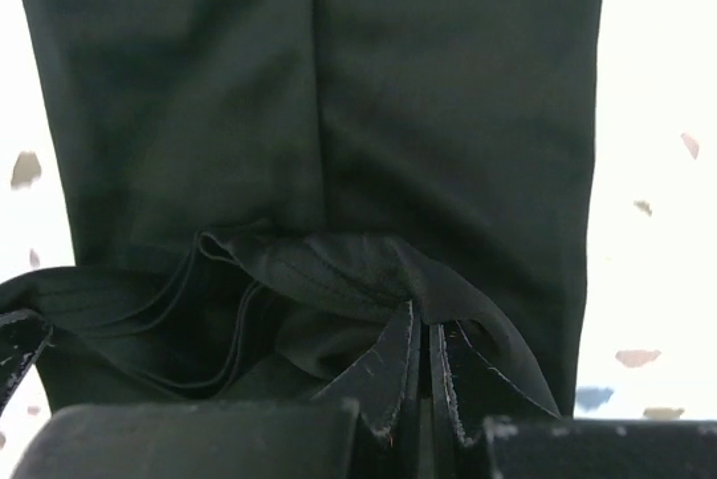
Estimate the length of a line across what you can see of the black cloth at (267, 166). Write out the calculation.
Actual span ≈ 21.1 cm
Edges: (58, 165), (591, 169)
Span in pixels = √((591 - 58)² + (169 - 165)²) = 533 px
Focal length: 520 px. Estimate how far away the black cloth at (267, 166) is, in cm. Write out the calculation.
Distance from the camera = focal length × actual span / span in pixels = 520 × 21.1 / 533 = 20.6 cm
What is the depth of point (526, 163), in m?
0.196
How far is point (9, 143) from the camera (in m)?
0.212
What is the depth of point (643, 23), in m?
0.183
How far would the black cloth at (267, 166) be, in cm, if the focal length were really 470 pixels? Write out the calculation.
Distance from the camera = focal length × actual span / span in pixels = 470 × 21.1 / 533 = 18.6 cm
